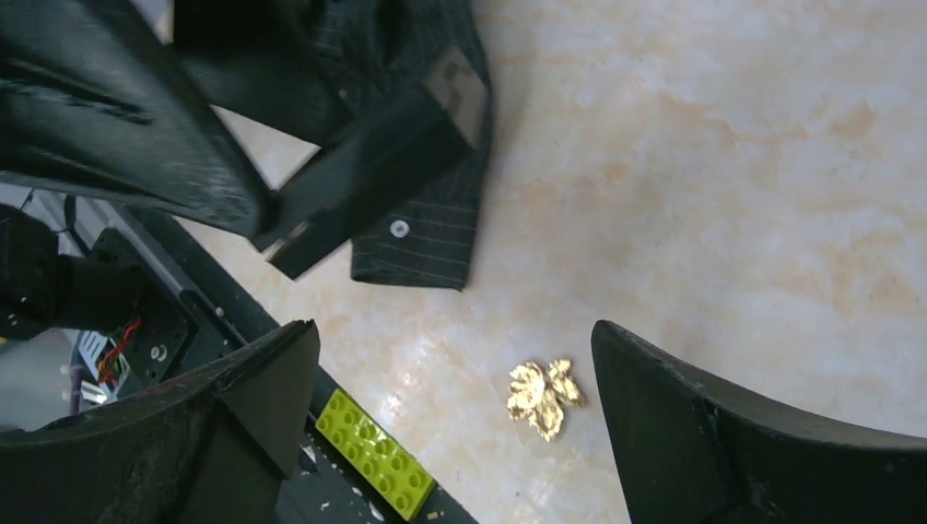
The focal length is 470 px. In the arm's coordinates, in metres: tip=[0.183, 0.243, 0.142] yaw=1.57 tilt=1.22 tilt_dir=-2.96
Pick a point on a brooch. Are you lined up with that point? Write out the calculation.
Brooch: pixel (543, 397)
Spot straight below the gripper: (557, 367)
Gap right in the image ≈ -0.008 m
Gap up in the image ≈ -0.016 m
Image right, in the arm's axes = (cos(yaw), sin(yaw)) = (cos(1.57), sin(1.57)) = (0.001, 1.000)
Image up, in the arm's axes = (-sin(yaw), cos(yaw)) = (-1.000, 0.001)
Move = gap right × image right + gap up × image up = -0.008 × (0.001, 1.000) + (-0.016) × (-1.000, 0.001) = (0.016, -0.008) m
New position = tip + move = (0.183, 0.243) + (0.016, -0.008) = (0.199, 0.235) m
Distance to move = √(0.016² + (-0.008)²) = 0.018 m
Lined up (within 0.02 m)? 0.018 < 0.02, so yes
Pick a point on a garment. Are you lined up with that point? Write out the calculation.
Garment: pixel (435, 247)
Spot straight below the gripper: (557, 367)
Gap right in the image ≈ -0.072 m
Gap up in the image ≈ 0.078 m
Image right, in the arm's axes = (cos(yaw), sin(yaw)) = (cos(1.57), sin(1.57)) = (0.001, 1.000)
Image up, in the arm's axes = (-sin(yaw), cos(yaw)) = (-1.000, 0.001)
Move = gap right × image right + gap up × image up = -0.072 × (0.001, 1.000) + 0.078 × (-1.000, 0.001) = (-0.078, -0.072) m
New position = tip + move = (0.183, 0.243) + (-0.078, -0.072) = (0.105, 0.171) m
Distance to move = √((-0.078)² + (-0.072)²) = 0.106 m
Lined up (within 0.02 m)? 0.106 ≥ 0.02, so no
